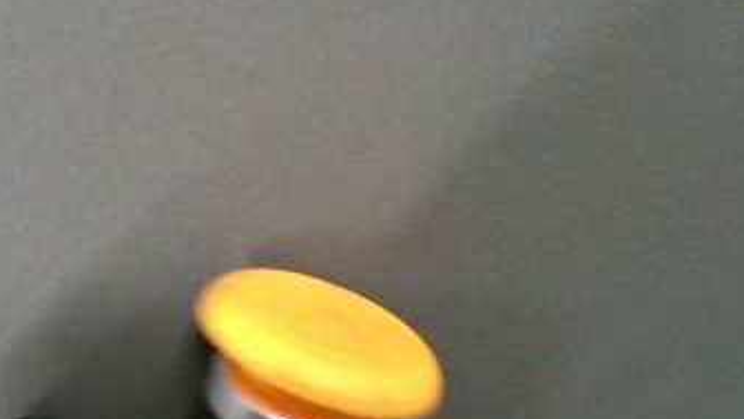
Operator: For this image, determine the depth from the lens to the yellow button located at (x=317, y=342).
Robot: 13.1 centimeters.
